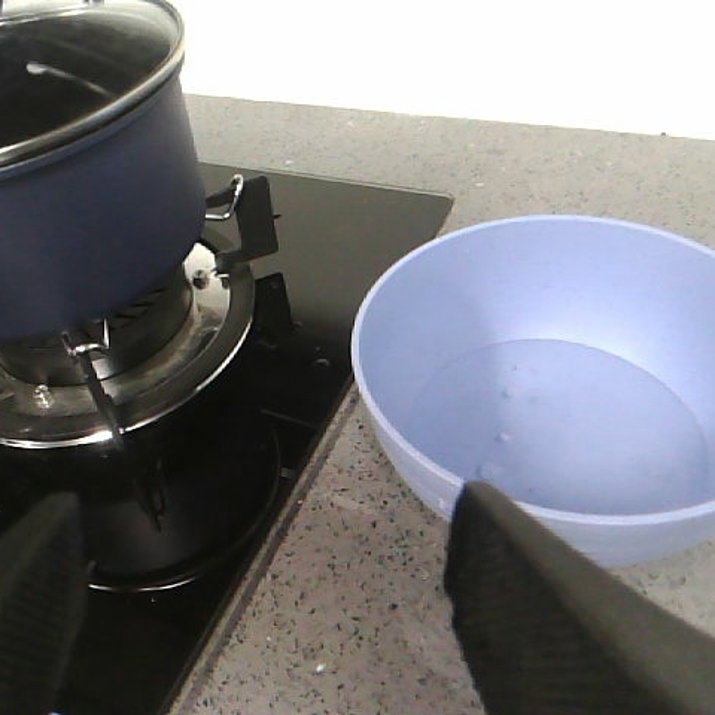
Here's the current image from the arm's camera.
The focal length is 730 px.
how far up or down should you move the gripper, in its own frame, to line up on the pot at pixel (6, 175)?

3.6 cm up

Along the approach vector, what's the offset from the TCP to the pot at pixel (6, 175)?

approx. 15.8 cm

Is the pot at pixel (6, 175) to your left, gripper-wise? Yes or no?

yes

